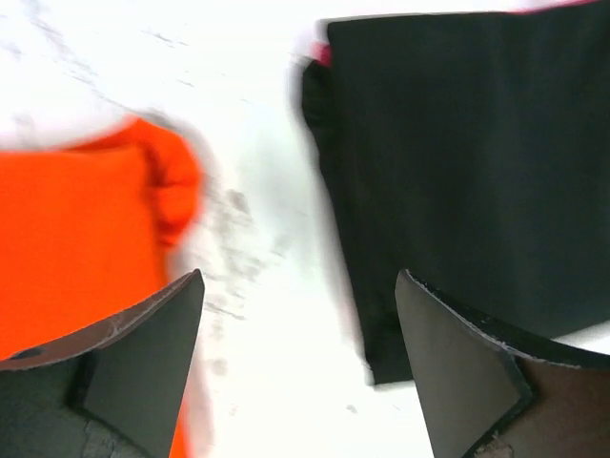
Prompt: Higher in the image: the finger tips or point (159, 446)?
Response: In the image, the finger tips appear higher than point (159, 446).

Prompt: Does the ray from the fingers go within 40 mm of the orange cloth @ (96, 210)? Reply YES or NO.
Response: NO.

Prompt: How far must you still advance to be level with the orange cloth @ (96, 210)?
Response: Looks like 48 mm.

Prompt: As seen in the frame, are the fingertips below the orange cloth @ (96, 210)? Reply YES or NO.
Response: YES.

